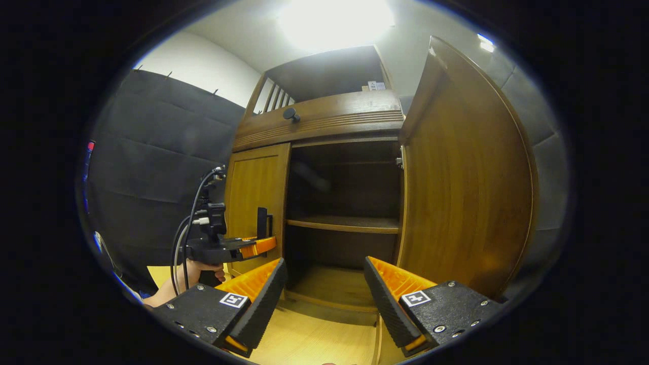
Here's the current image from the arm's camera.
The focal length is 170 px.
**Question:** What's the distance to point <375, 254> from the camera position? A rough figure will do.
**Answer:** Roughly 25 in from the viewpoint.

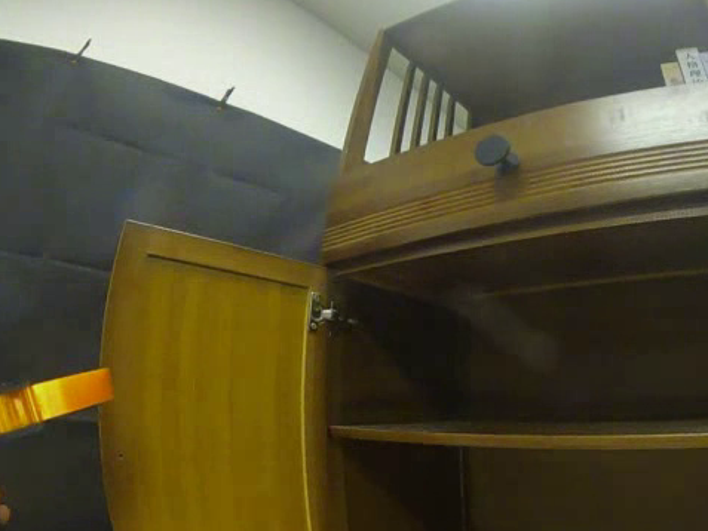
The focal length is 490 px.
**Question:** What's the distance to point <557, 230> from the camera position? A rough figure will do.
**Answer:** Roughly 17 in from the viewpoint.

